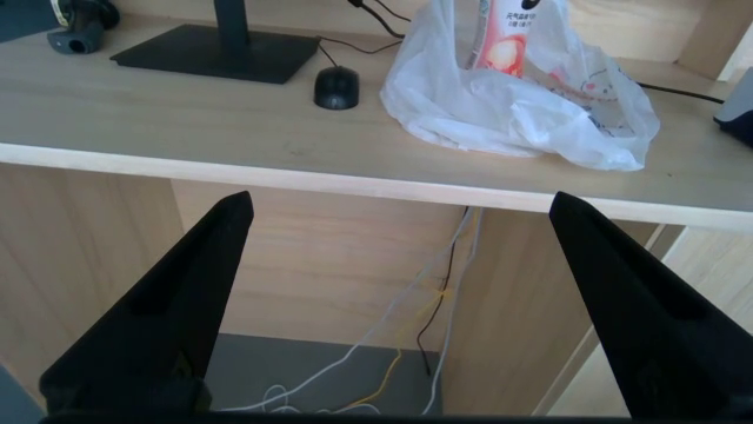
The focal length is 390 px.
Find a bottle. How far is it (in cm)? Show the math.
Pixel: (511, 18)
Opposite edges: (476, 28), (526, 38)
Size in the image = √((526 − 476)² + (38 − 28)²) = 51 px
Physical size ≈ 5.3 cm
Depth = focal length × physical size ÷ size in the image = 390 × 5.3 ÷ 51 = 40.5 cm
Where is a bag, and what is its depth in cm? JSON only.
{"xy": [571, 111], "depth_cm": 29.7}
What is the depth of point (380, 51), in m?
0.600
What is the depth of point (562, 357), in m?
0.497
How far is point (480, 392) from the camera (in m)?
0.793
